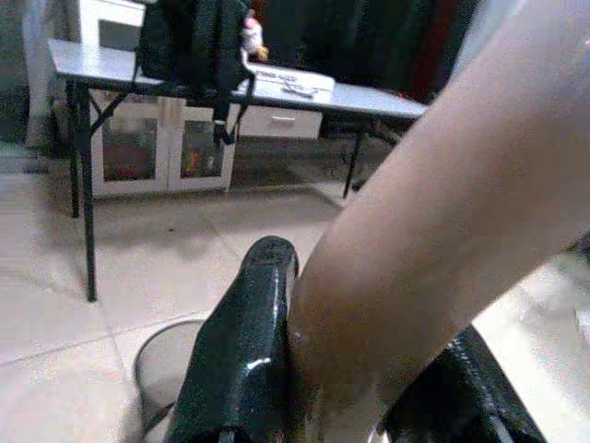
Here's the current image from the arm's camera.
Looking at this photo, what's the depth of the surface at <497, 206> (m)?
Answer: Its depth is about 0.061 meters.
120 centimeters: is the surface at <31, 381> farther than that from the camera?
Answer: no
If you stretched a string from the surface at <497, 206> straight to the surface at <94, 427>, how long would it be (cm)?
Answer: Roughly 97.3 centimeters in a straight line.
